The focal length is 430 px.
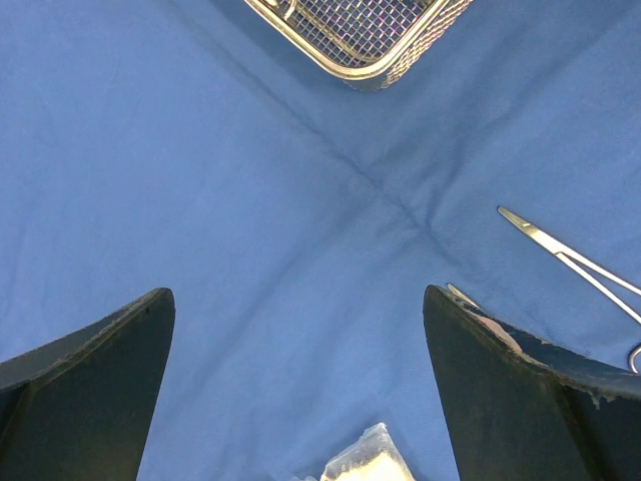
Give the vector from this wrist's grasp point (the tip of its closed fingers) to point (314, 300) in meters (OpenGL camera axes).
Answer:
(0.004, -0.024, -0.165)

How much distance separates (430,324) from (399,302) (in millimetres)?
159

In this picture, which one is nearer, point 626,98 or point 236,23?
point 626,98

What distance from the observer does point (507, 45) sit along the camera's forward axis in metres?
0.27

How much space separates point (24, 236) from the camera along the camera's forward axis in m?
0.38

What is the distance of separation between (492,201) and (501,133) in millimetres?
42

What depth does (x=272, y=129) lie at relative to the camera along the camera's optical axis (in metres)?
0.31

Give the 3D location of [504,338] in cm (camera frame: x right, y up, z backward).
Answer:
(4.1, -2.2, -9.8)

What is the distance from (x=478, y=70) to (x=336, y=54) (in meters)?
0.09

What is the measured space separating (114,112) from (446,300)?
0.32 m

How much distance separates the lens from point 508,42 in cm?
26.8

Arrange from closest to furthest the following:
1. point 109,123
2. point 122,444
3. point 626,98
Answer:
1. point 122,444
2. point 626,98
3. point 109,123

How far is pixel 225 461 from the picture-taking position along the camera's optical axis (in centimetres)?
34.5

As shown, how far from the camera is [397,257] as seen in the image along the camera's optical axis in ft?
0.97

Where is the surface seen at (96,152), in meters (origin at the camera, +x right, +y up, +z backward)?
(-0.188, 0.073, -0.354)

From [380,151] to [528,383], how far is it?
229 millimetres

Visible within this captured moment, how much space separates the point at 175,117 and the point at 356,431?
27.2cm

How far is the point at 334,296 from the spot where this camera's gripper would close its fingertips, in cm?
16.3

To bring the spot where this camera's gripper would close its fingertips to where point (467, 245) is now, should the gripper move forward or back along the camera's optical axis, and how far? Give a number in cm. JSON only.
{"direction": "forward", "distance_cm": 13.5}

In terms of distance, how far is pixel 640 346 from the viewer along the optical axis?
26.1 centimetres

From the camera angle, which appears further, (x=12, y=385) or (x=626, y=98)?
(x=626, y=98)

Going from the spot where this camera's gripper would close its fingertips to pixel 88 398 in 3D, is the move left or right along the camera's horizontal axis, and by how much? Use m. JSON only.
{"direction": "left", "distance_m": 0.039}

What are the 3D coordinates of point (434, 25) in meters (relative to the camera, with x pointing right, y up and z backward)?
(0.062, 0.117, -0.238)

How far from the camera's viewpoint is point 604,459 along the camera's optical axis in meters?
0.06

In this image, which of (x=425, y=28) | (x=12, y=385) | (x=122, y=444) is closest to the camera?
(x=12, y=385)

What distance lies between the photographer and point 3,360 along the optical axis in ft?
1.32

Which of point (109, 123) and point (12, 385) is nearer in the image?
point (12, 385)
